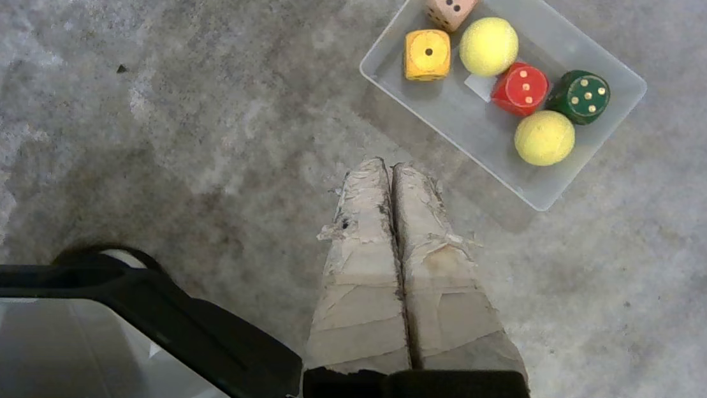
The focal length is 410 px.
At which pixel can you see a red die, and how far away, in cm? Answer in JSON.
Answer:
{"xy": [520, 88], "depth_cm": 46.5}

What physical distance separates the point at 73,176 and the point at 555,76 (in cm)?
64.7

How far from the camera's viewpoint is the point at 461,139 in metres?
0.528

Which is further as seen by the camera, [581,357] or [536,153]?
[581,357]

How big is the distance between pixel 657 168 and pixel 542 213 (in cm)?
15.8

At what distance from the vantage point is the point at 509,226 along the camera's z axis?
0.542 metres

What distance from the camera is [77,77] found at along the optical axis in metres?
0.541

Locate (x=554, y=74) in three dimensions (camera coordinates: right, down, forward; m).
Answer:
(0.248, -0.153, 0.504)

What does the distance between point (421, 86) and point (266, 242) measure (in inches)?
11.37

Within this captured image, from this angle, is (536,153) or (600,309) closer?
(536,153)

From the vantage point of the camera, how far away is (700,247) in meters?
0.546

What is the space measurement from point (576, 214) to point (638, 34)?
0.769 ft

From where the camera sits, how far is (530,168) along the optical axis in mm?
523

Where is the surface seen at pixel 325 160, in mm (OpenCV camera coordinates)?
(-37, -50, 539)

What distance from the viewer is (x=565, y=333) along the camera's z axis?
0.563m

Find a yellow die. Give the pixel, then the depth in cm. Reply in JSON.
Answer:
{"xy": [426, 54], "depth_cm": 46.7}

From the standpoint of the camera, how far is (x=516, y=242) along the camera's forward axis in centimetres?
54.5

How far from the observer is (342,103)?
0.528 meters

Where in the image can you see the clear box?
(634, 85)

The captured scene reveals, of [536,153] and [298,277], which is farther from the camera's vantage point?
[298,277]

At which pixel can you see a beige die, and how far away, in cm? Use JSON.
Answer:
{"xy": [451, 0], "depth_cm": 45.9}

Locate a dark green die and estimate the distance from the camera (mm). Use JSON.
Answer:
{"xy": [579, 97], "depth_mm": 463}
